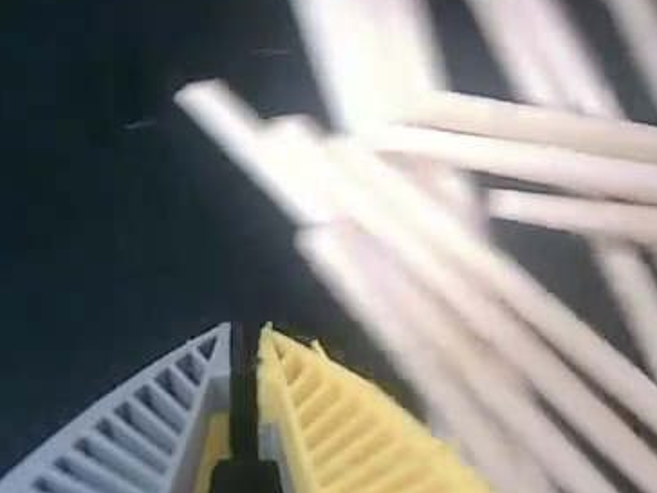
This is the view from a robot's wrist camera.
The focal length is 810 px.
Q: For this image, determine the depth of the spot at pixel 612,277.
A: 13.9 cm
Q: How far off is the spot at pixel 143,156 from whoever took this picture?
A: 14.2 cm
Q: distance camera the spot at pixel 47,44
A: 14.0 cm
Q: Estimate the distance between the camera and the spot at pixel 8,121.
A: 13.9 cm
